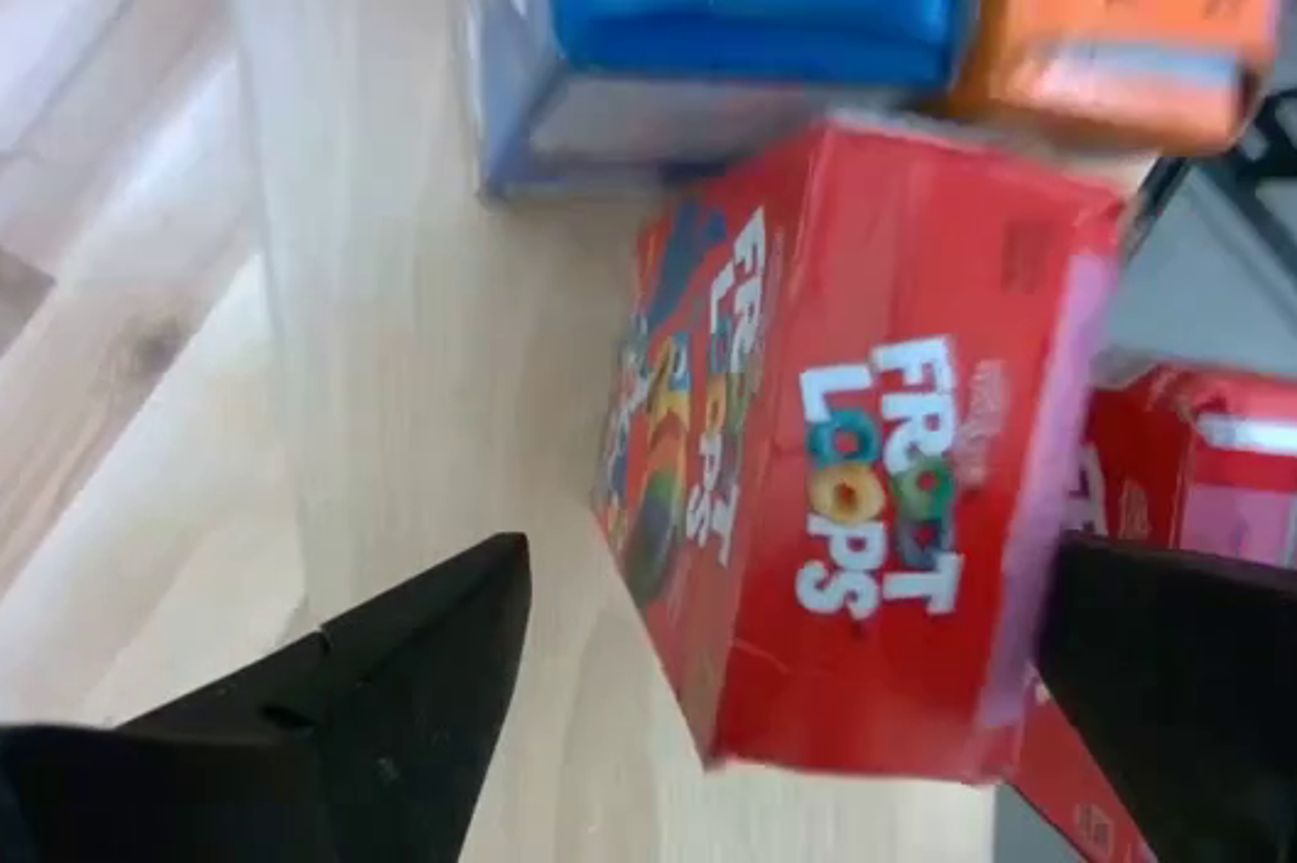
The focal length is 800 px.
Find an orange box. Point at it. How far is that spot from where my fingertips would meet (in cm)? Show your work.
Where the fingertips would meet: at (766, 568), depth ≈ 11.0 cm
Orange box: at (1114, 62), depth ≈ 9.0 cm
Ahead = object depth - fingertip depth = 9.0 - 11.0 = -2.0 cm
Right of the fingertips ≈ 3.8 cm
Down from the fingertips ≈ -6.1 cm
Distance = √(ahead² + right² + down²) = √((-2.0)² + 3.8² + (-6.1)²) = 7.5 cm
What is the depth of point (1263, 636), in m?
0.07
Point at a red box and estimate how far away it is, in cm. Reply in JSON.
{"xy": [1251, 467], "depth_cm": 10.4}
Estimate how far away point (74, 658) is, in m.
0.30
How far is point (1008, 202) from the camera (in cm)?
8.6
